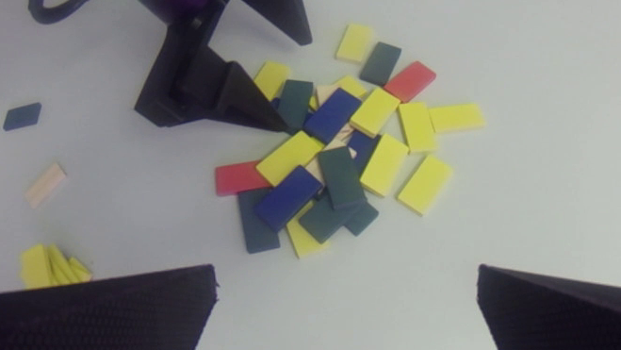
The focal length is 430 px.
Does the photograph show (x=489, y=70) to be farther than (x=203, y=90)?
Yes

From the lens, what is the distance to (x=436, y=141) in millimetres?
303

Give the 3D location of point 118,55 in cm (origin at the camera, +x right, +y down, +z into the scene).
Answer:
(-18.2, -11.0, 36.5)

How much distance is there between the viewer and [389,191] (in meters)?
0.286

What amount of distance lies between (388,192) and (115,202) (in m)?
0.196

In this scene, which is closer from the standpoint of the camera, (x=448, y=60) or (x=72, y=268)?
(x=72, y=268)

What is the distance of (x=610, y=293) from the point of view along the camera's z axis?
0.062m

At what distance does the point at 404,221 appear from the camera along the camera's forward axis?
27.6 centimetres

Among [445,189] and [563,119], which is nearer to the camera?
[445,189]

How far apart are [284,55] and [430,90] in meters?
0.123

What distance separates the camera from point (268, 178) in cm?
28.6

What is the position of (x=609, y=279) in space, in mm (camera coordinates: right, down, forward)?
(207, 76, 244)

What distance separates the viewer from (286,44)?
0.355 metres

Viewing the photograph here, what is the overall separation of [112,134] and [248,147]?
0.385 feet

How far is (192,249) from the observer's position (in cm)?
27.5

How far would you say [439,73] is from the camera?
333 mm

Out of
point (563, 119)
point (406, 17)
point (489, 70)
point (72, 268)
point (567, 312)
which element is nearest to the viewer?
point (567, 312)

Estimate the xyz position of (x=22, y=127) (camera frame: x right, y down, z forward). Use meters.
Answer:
(-0.271, -0.042, 0.335)

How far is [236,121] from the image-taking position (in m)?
0.251

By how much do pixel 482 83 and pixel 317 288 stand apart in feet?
0.684

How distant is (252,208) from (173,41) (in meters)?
0.119

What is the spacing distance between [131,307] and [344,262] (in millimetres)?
202

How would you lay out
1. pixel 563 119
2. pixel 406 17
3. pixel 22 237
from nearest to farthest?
1. pixel 22 237
2. pixel 563 119
3. pixel 406 17
